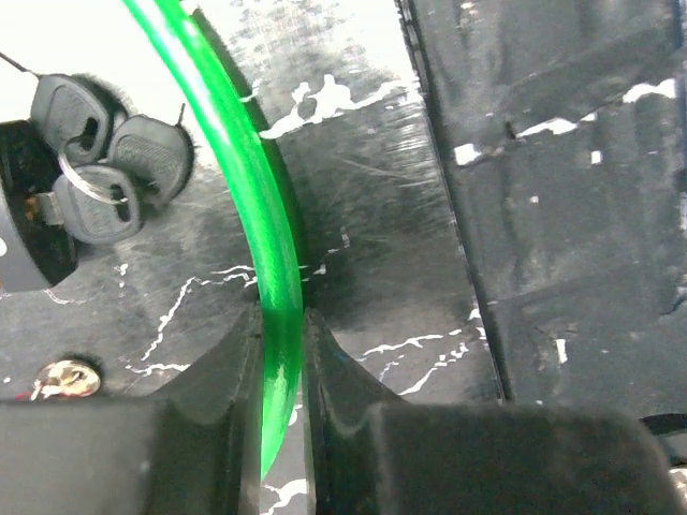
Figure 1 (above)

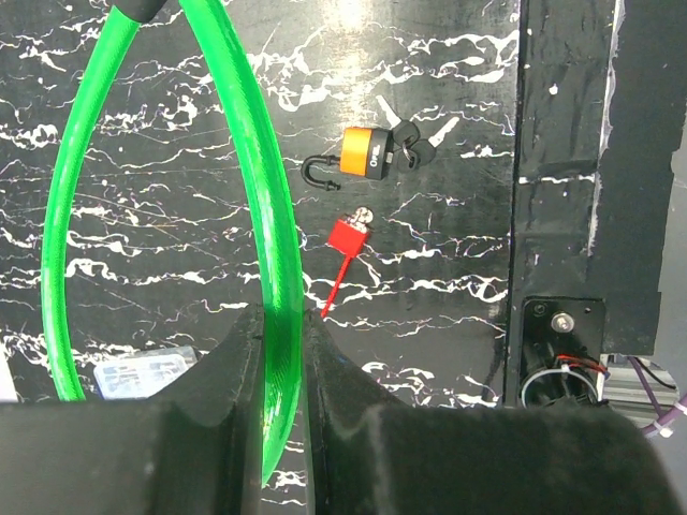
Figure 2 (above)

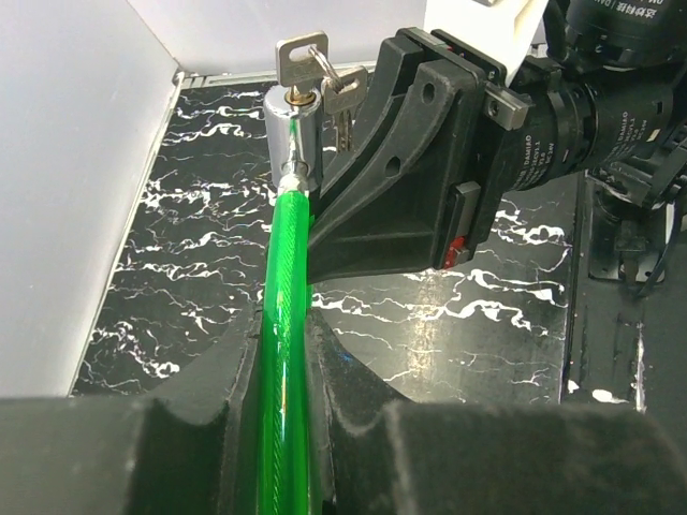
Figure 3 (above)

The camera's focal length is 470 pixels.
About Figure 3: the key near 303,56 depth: 15.7 cm.
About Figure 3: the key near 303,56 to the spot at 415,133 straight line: 5.9 cm.
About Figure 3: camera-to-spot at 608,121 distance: 23.1 cm.
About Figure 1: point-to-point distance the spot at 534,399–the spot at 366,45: 12.9 cm.
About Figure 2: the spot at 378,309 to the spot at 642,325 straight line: 24.3 cm.
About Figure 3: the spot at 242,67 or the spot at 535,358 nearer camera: The spot at 535,358.
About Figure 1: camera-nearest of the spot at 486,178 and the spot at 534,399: The spot at 486,178.
